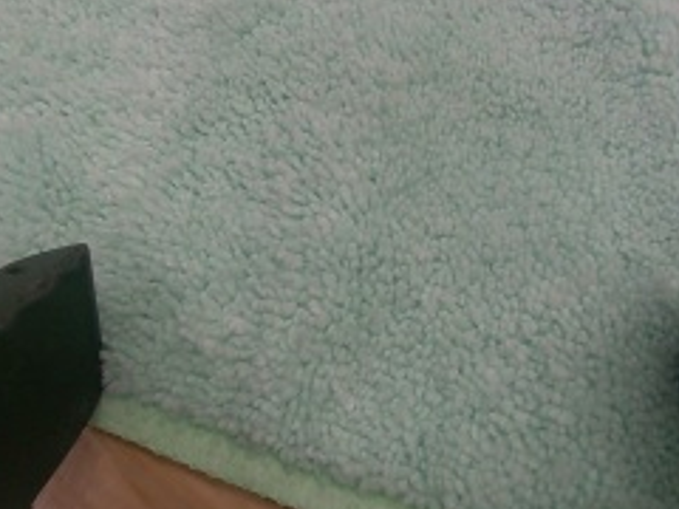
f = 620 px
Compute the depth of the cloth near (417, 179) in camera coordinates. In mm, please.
About 99 millimetres.
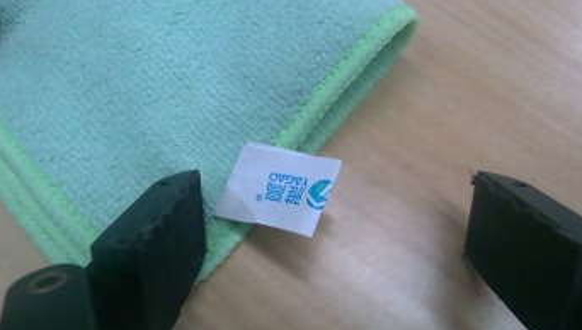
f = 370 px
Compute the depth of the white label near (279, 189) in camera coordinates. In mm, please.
About 89 millimetres.
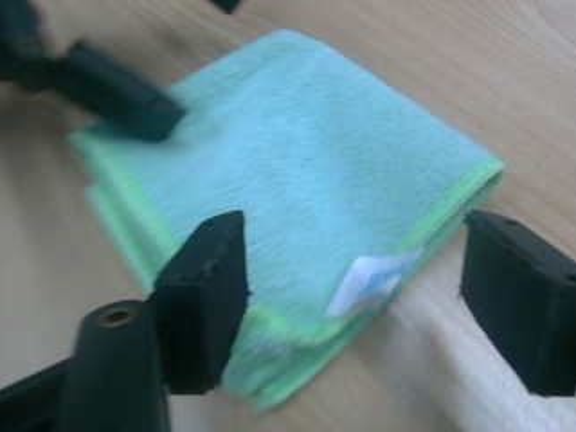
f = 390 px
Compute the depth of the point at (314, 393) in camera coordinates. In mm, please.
About 130 millimetres.
